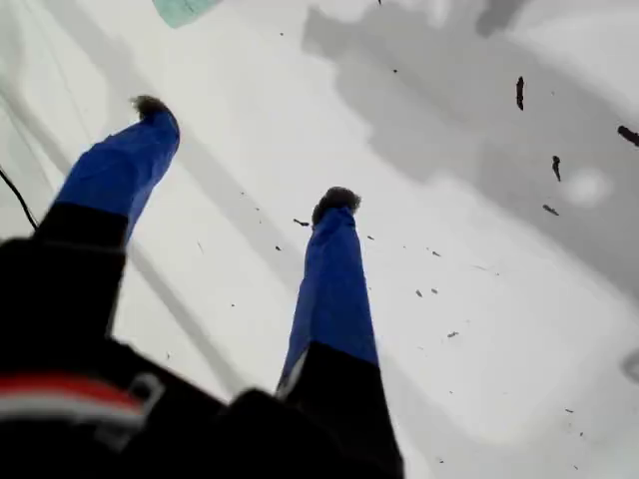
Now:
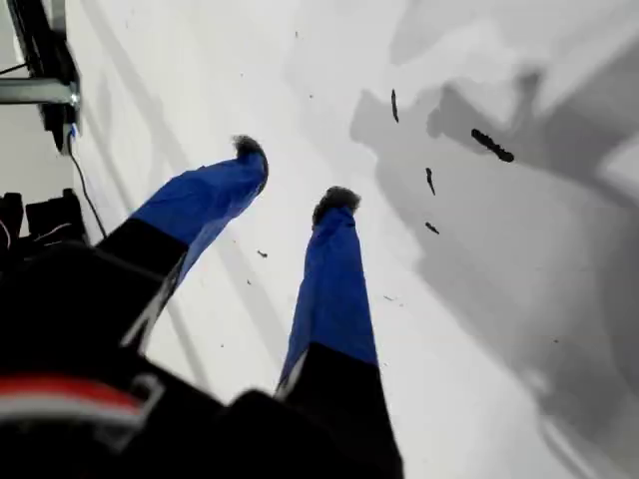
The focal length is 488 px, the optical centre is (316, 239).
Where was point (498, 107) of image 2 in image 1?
out of view
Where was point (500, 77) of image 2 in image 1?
out of view
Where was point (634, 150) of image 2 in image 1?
out of view
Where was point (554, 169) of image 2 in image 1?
out of view
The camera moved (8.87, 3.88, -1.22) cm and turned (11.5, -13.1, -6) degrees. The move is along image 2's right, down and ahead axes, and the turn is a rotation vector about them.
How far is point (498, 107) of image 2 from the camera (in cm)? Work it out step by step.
Match in image 1: out of view, so can't triangulate
Depth ≈ 13.7 cm
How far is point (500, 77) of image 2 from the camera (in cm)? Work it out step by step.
Match in image 1: out of view, so can't triangulate
Depth ≈ 13.4 cm
